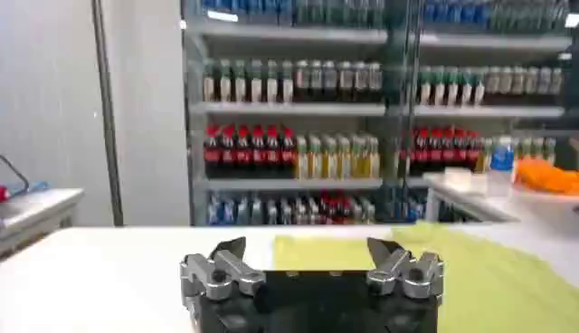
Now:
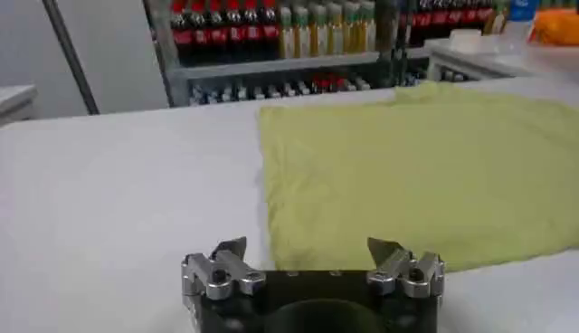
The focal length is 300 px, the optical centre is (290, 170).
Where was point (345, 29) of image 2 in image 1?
[352, 158]
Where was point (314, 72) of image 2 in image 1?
[323, 191]
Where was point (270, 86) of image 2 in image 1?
[282, 200]
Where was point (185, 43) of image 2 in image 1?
[213, 160]
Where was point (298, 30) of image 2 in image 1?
[312, 156]
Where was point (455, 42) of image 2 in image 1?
[449, 179]
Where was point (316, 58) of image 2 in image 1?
[326, 180]
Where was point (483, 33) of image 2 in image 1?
[474, 172]
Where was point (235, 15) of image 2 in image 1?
[259, 141]
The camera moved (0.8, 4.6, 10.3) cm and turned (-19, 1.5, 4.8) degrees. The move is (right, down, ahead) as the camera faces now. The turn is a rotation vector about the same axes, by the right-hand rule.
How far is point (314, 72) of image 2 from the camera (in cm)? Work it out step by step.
In image 1: (323, 191)
Lens distortion: small
With the camera's turn undone = (323, 191) rotated by (19, -1.5, -4.8) degrees = (313, 87)
Disparity in y = 87 - 72 = 15 px
Pixels from centre = 87 - 170 = -83 px
Depth = (focal length * move down - pixels from centre * move ahead) / disparity = (300 * 4.6 - (-83) * 10.3) / 15 = (1380 - (-854.9)) / 15 = 2234.9 / 15 = 149.0 cm
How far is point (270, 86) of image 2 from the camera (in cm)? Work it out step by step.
In image 1: (282, 200)
Lens distortion: small
With the camera's turn undone = (282, 200) rotated by (19, -1.5, -4.8) degrees = (272, 100)
Disparity in y = 100 - 86 = 14 px
Pixels from centre = 100 - 170 = -70 px
Depth = (focal length * move down - pixels from centre * move ahead) / disparity = (300 * 4.6 - (-70) * 10.3) / 14 = (1380 - (-721)) / 14 = 2101 / 14 = 150.1 cm
